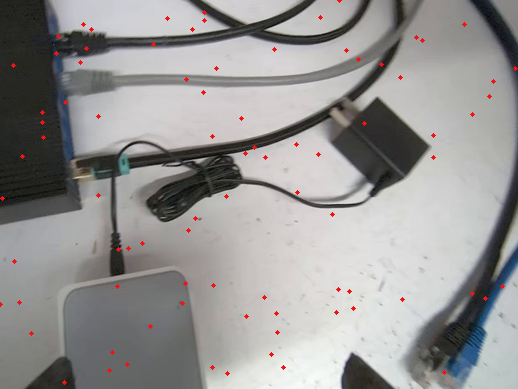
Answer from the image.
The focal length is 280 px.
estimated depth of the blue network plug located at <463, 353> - 197 mm
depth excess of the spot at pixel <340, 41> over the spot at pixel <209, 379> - 104 mm
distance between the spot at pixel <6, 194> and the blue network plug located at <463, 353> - 280 mm
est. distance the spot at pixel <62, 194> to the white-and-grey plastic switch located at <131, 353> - 88 mm
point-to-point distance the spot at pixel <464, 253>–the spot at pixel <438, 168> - 61 mm
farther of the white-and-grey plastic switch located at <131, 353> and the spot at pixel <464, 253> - the spot at pixel <464, 253>
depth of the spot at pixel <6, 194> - 128 mm
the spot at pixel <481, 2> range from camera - 315 mm
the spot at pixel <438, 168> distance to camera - 249 mm
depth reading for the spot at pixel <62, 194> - 138 mm
